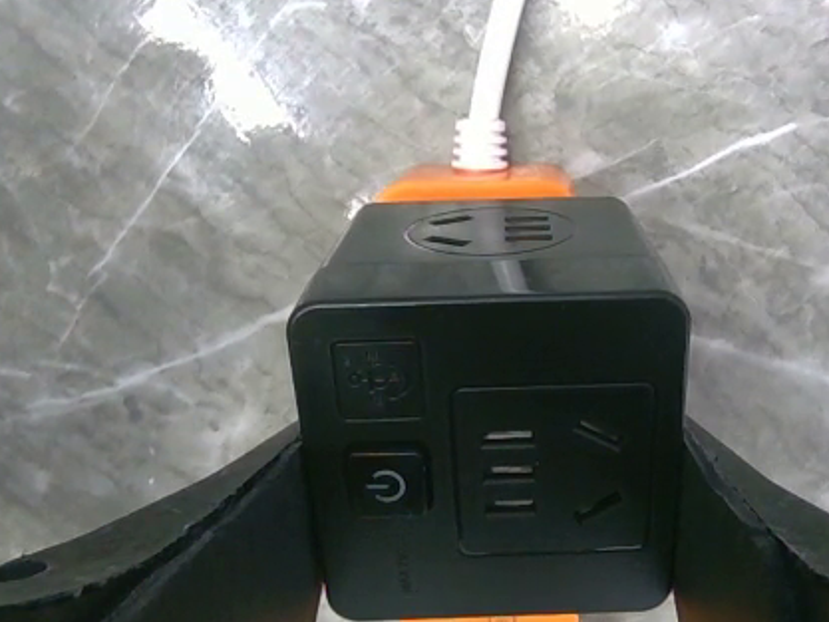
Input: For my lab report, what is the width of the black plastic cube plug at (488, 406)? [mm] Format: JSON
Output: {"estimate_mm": 58}
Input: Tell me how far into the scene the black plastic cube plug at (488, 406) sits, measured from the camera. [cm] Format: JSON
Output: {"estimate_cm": 11.8}
